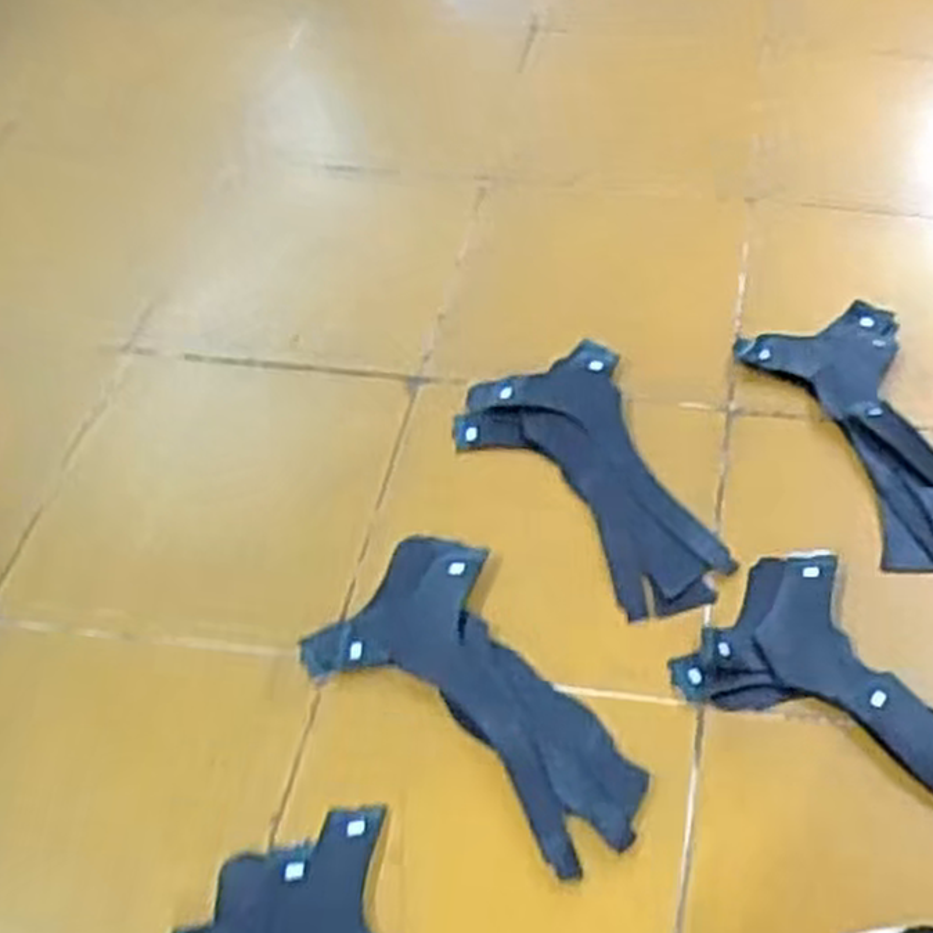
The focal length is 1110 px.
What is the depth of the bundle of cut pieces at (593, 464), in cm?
66.4
